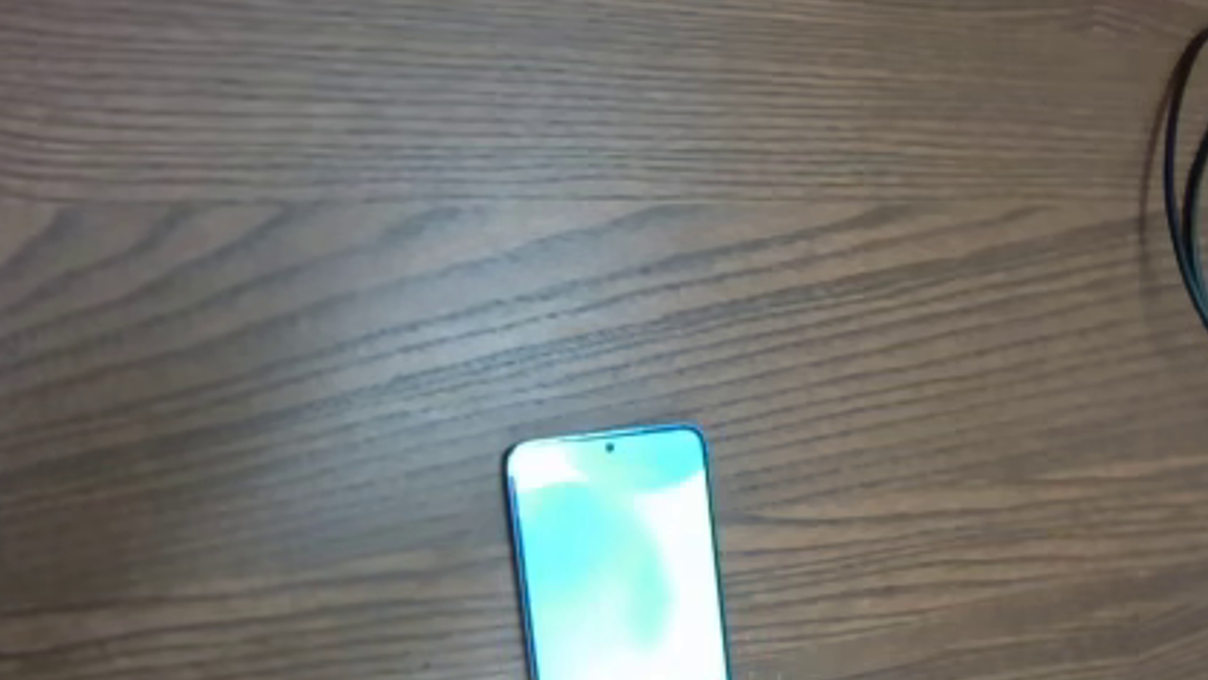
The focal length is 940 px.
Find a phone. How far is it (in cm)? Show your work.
Location: (606, 489)
Opposite edges: (529, 658), (723, 636)
Apparent size = √((723 − 529)² + (658 − 636)²) = 195 px
True size ≈ 7.3 cm
Distance = focal length × true size ÷ apparent size = 940 × 7.3 ÷ 195 = 35.2 cm
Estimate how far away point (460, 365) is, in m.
0.326
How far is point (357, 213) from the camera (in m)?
0.312
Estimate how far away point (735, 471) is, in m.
0.365
